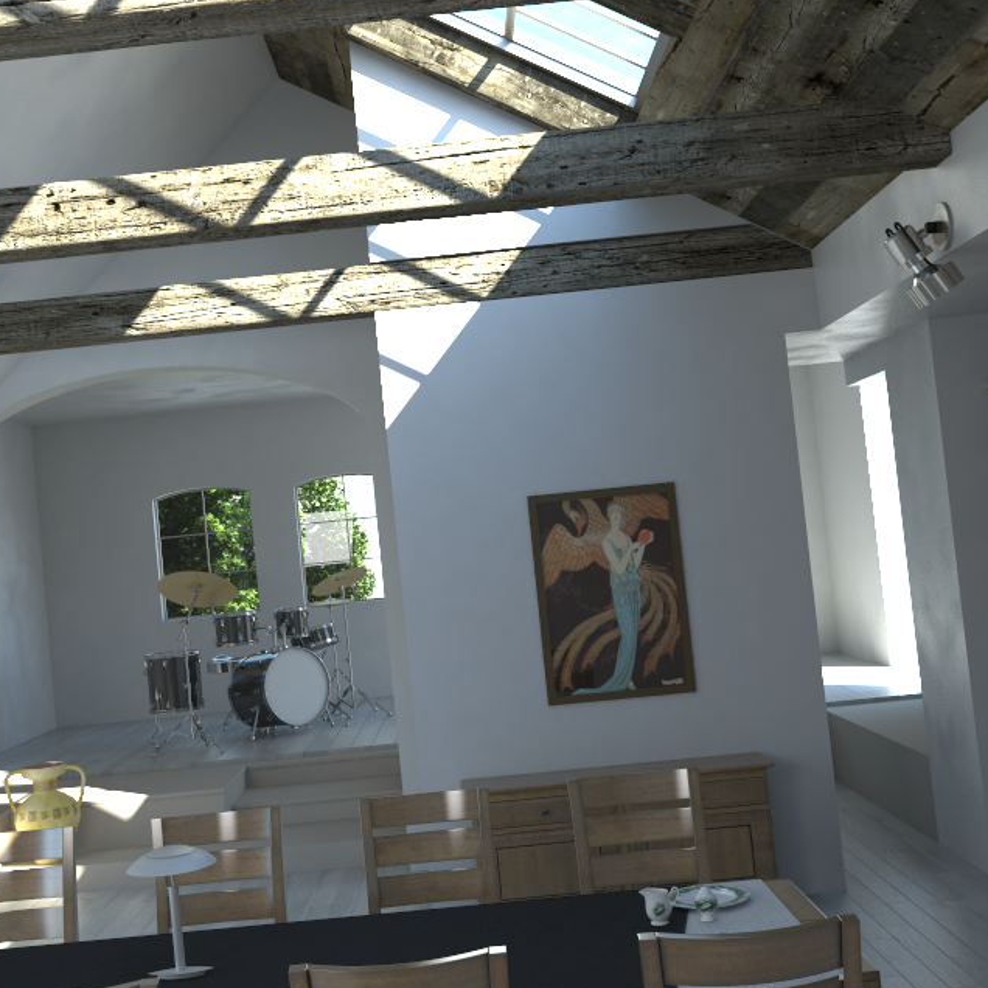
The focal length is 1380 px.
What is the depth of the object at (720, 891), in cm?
409.6
